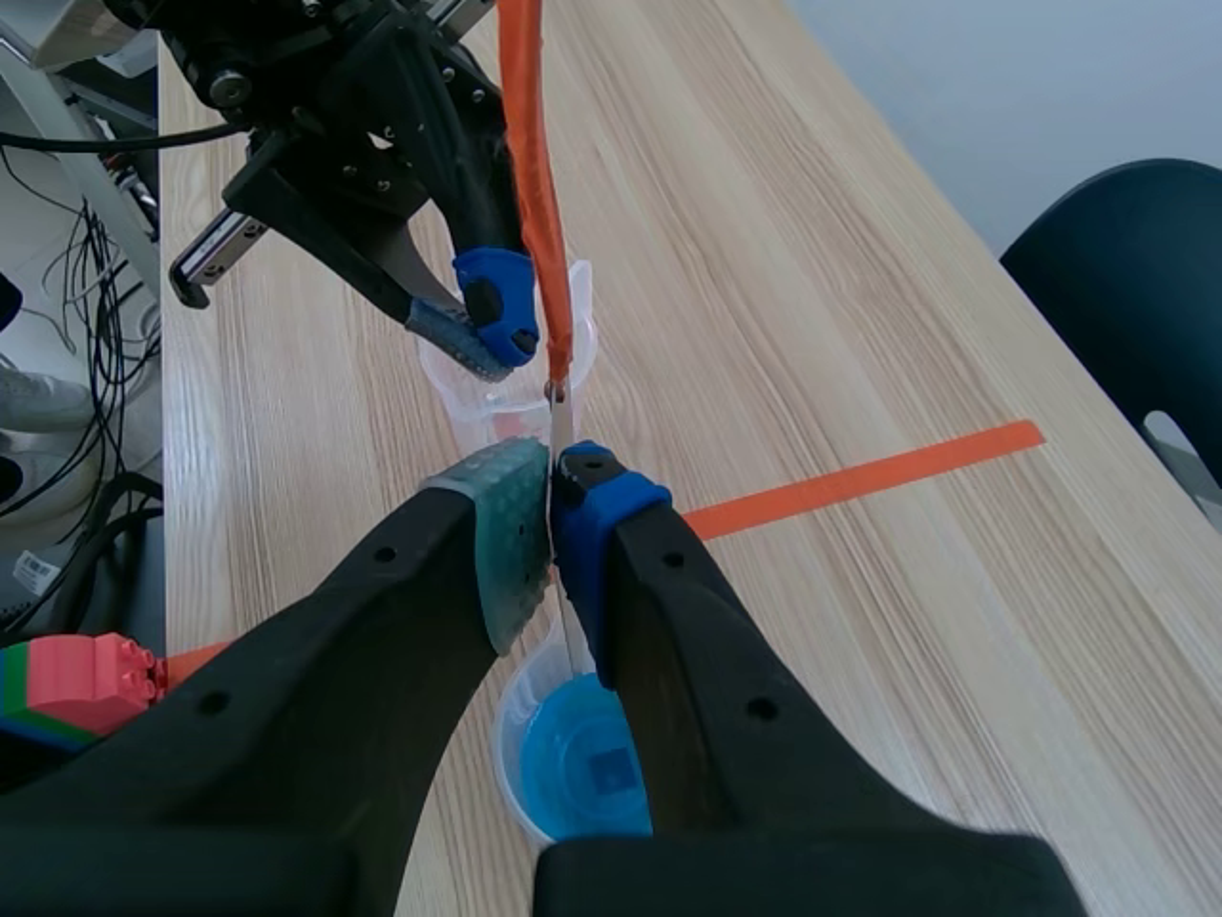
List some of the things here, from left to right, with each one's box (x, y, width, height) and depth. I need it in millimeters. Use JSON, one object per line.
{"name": "red toy block", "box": [27, 634, 137, 102], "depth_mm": 359}
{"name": "clear plastic cup", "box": [420, 262, 178, 193], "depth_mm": 435}
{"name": "clear plastic cup", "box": [493, 621, 156, 229], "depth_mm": 355}
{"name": "black chair", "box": [1002, 160, 220, 321], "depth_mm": 551}

